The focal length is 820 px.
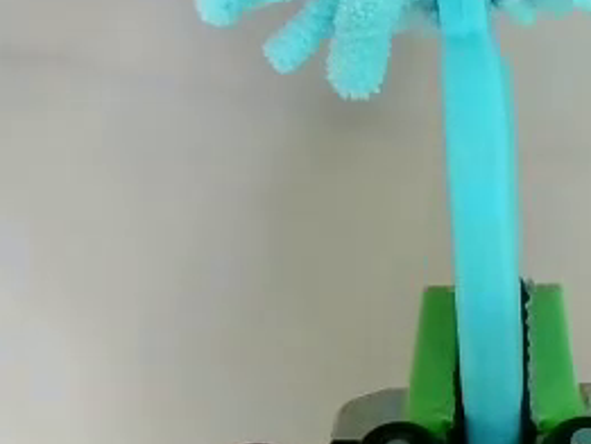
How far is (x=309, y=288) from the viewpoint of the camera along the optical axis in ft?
1.239

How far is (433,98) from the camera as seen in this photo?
34.8 centimetres

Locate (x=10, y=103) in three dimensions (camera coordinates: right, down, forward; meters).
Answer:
(-0.133, -0.051, 0.360)

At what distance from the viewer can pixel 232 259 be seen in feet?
1.233

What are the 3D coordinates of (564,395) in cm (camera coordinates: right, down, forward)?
(3.8, 2.6, 11.2)

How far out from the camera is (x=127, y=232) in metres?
0.374

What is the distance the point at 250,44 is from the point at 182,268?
0.107 meters

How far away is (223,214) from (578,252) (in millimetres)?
166

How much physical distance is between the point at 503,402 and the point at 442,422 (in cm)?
1.0

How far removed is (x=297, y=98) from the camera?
35.1 centimetres

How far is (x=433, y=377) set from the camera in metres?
0.120

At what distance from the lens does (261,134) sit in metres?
0.357

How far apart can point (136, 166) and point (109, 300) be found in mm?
67

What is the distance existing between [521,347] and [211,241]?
0.267 meters

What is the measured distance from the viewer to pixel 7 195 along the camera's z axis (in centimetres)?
37.3

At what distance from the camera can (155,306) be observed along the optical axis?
385 mm

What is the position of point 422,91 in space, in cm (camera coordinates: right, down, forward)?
(5.4, -5.6, 34.7)

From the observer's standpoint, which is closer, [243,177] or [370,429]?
[370,429]

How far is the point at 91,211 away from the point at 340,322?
0.126 metres
